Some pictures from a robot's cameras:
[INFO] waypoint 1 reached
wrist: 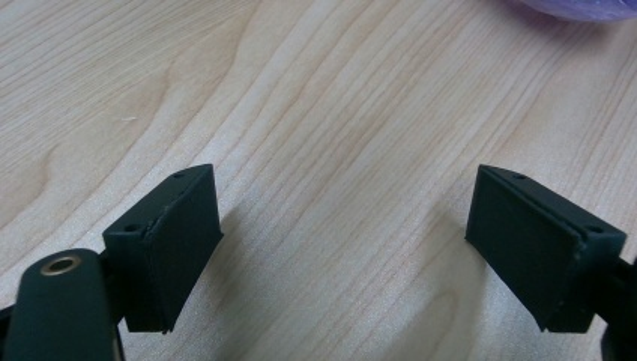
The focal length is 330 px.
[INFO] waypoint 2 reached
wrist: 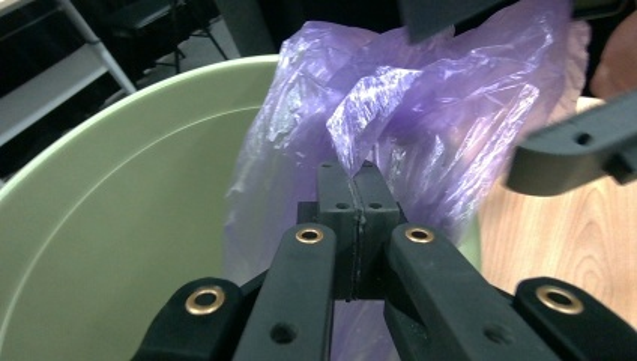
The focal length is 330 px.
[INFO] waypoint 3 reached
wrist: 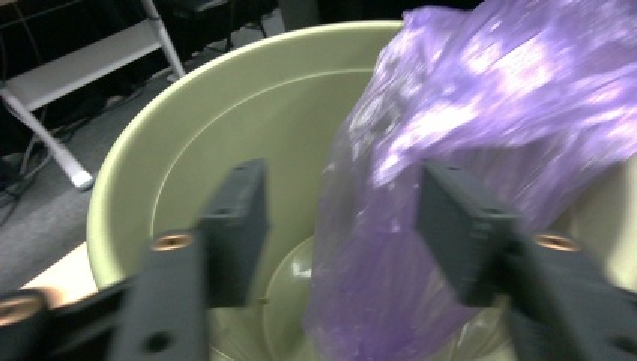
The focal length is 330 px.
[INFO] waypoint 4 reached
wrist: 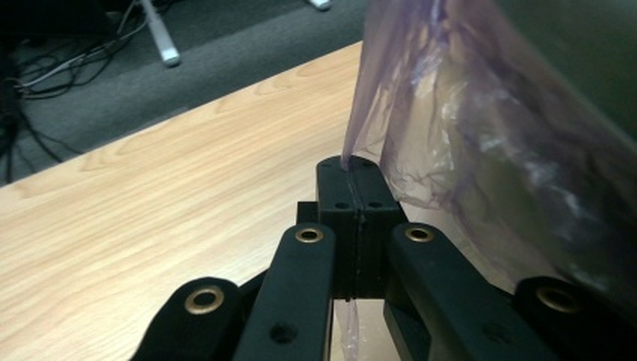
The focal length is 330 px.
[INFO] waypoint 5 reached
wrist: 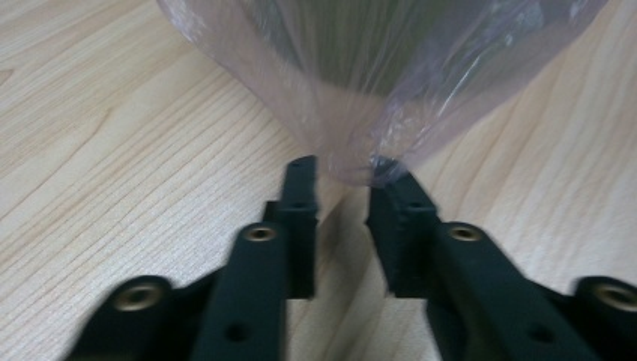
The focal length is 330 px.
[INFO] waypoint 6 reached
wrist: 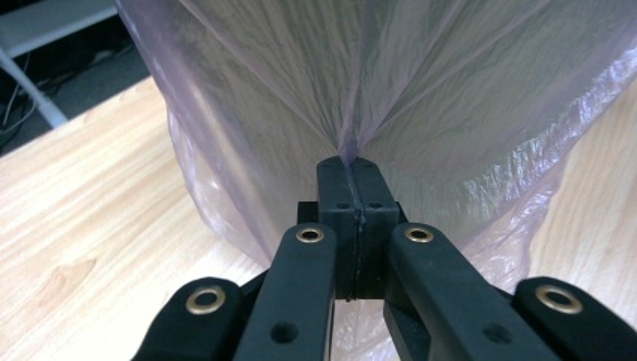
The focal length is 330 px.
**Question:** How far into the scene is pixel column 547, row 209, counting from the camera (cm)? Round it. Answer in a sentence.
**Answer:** Along the camera's viewing axis, pixel column 547, row 209 is 22 centimetres out.

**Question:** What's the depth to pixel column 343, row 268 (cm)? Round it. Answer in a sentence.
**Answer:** The range from the camera to pixel column 343, row 268 is 9 centimetres.

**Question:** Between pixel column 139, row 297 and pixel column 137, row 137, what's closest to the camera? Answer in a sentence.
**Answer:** Weighing pixel column 139, row 297 against pixel column 137, row 137 for camera distance, the nearer is pixel column 139, row 297.

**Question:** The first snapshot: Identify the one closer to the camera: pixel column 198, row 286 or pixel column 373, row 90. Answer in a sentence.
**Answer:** Of pixel column 198, row 286 and pixel column 373, row 90, the one in front from the camera's view is pixel column 198, row 286.

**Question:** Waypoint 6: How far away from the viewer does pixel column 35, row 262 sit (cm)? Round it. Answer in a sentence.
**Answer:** The camera is separated from pixel column 35, row 262 by 22 centimetres.

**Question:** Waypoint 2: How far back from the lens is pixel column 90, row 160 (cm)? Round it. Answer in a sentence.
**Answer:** Measured from the camera, pixel column 90, row 160 is 19 centimetres away.

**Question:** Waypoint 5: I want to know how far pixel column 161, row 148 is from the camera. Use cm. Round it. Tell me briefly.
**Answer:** Pixel column 161, row 148 sits 13 centimetres from the camera.

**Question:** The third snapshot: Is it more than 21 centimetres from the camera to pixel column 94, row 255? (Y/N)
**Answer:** N

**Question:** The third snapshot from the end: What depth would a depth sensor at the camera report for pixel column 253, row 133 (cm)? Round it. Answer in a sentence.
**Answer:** Along the camera's viewing axis, pixel column 253, row 133 is 29 centimetres out.

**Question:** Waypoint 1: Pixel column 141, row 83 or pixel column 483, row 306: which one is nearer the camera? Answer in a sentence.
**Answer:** Of pixel column 141, row 83 and pixel column 483, row 306, nearest the camera position is pixel column 483, row 306.

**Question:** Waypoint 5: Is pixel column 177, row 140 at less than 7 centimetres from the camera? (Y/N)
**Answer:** N

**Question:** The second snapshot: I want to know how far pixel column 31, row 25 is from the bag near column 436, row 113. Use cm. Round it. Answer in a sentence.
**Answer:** Going straight from pixel column 31, row 25 to the bag near column 436, row 113 covers 211 centimetres.

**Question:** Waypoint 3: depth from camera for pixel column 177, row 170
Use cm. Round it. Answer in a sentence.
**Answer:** The estimated depth of pixel column 177, row 170 from the camera is 19 centimetres.

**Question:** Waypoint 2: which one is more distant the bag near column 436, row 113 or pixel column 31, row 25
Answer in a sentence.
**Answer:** Between the bag near column 436, row 113 and pixel column 31, row 25, the greater distance from the camera belongs to pixel column 31, row 25.

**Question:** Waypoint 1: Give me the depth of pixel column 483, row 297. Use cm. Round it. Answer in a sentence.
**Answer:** The distance between the lens and pixel column 483, row 297 is 9 centimetres.

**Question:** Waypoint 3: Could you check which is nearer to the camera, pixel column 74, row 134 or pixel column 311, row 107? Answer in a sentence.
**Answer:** Of pixel column 74, row 134 and pixel column 311, row 107, the one in front from the camera's view is pixel column 311, row 107.

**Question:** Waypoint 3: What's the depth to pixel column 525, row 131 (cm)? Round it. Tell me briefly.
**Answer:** The scene depth at pixel column 525, row 131 is 11 centimetres.

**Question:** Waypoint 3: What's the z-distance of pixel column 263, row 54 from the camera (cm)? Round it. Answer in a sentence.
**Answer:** Pixel column 263, row 54 has a depth from the camera of 22 centimetres.

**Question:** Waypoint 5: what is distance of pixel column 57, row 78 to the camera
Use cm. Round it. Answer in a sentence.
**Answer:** Seen from the camera, pixel column 57, row 78 lies at a depth of 16 centimetres.

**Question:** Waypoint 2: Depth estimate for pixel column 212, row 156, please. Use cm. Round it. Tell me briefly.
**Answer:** The scene depth at pixel column 212, row 156 is 23 centimetres.

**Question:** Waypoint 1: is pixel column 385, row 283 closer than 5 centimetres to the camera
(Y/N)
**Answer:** N

